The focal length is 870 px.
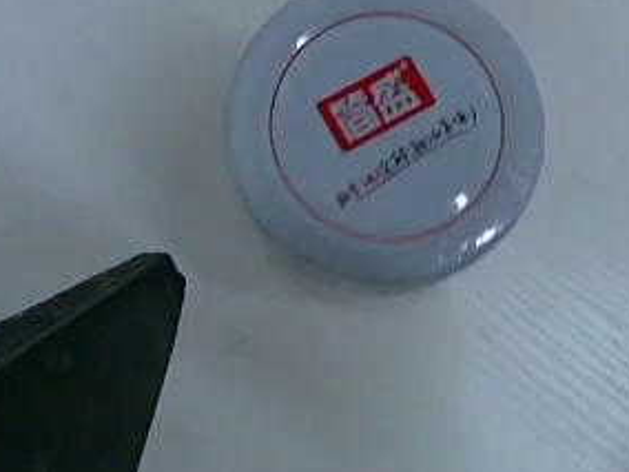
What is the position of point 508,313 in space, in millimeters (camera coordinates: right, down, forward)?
(57, 23, 250)

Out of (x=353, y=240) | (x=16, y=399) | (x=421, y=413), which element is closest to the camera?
(x=16, y=399)

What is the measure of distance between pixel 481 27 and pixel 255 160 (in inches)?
1.98

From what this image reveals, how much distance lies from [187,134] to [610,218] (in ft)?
0.421

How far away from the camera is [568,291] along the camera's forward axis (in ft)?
0.822

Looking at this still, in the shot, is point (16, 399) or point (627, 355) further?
point (627, 355)

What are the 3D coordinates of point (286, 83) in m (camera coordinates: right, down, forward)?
(-0.005, -0.029, 0.162)

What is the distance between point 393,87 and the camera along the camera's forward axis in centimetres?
16.2

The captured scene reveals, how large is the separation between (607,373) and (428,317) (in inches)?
2.19

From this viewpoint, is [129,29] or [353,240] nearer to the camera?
[353,240]

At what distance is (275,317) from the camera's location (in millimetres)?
252

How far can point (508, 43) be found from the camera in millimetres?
163

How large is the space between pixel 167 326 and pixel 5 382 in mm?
54

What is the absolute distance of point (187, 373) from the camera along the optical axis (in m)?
0.251

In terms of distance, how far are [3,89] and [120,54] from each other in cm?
3.4

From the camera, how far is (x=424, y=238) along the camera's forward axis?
0.525 feet

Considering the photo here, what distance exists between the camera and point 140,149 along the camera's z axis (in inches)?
10.18

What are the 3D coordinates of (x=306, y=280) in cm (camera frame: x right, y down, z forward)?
(-0.2, 1.2, 25.3)

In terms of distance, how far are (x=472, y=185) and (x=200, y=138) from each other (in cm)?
11.8

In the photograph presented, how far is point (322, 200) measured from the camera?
0.160m

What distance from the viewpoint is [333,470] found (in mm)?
247

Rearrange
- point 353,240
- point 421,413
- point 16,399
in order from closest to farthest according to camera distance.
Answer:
1. point 16,399
2. point 353,240
3. point 421,413

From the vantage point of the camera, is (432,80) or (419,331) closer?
(432,80)
